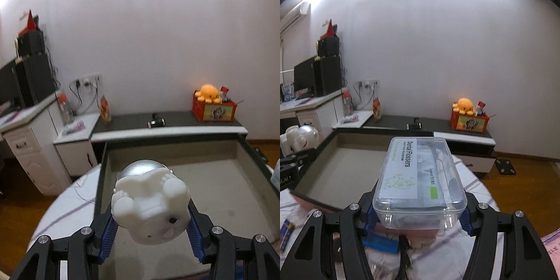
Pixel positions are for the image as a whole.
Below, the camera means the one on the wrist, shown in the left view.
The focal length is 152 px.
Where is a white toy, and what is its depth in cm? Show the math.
Position in the image: (150, 207)
Endpoints: (125, 229), (176, 177)
Size in pixels = √((176 - 125)² + (229 - 177)²) = 73 px
Physical size ≈ 4.0 cm
Distance from the camera = focal length · physical size / size in pixels = 152 · 4.0 / 73 = 8.3 cm
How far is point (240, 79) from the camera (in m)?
1.045
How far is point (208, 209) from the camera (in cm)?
22.1
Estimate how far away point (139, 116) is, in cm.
118.6
